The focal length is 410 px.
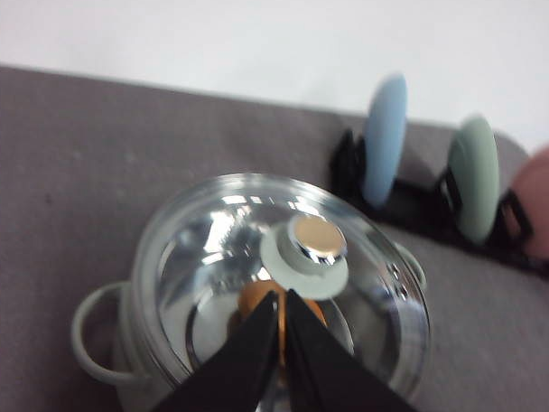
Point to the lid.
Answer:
(258, 257)

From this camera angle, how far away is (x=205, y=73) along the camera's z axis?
75.0 cm

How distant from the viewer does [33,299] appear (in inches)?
15.88

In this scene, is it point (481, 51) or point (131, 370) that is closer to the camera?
point (131, 370)

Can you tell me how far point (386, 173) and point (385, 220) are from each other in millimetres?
121

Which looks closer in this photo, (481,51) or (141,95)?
(141,95)

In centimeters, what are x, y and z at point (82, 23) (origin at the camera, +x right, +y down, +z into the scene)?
(-29.1, -27.8, 63.3)

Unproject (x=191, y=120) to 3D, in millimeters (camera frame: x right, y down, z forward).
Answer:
(-139, -144, 694)

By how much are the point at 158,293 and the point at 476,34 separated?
2.821ft

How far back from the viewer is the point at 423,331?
340 mm

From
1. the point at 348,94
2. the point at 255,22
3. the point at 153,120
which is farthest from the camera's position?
the point at 348,94

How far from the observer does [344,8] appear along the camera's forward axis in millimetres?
731

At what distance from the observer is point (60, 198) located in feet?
1.626

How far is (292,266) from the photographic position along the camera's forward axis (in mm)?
295

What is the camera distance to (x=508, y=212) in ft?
2.274

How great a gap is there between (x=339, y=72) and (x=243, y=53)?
20.9 cm

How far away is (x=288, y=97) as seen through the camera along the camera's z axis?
0.843 meters

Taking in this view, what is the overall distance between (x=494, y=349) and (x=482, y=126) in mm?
305
